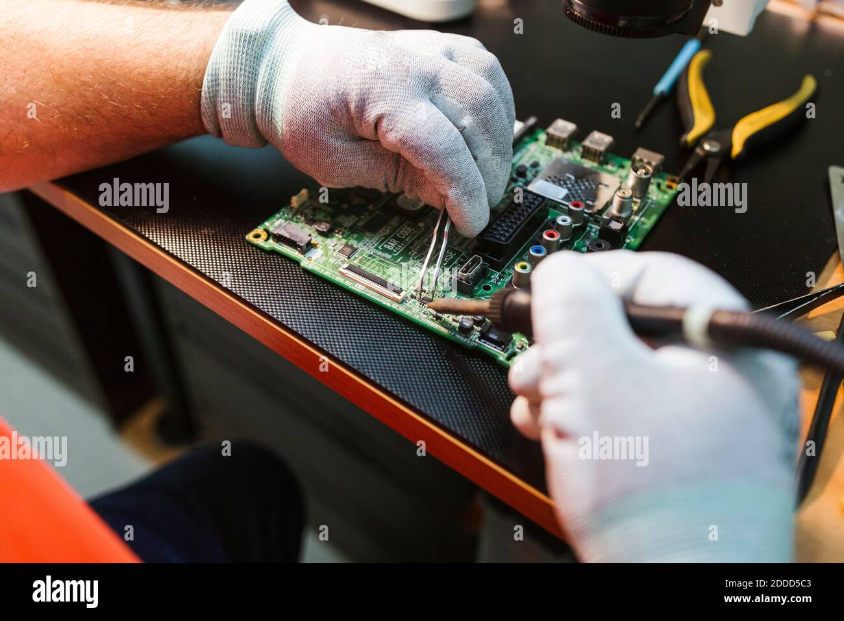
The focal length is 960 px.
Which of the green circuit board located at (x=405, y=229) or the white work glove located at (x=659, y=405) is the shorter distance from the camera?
the white work glove
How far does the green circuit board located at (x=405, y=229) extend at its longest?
0.234 m
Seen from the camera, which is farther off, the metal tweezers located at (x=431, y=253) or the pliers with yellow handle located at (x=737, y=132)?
the pliers with yellow handle
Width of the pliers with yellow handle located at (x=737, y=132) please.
0.067 m
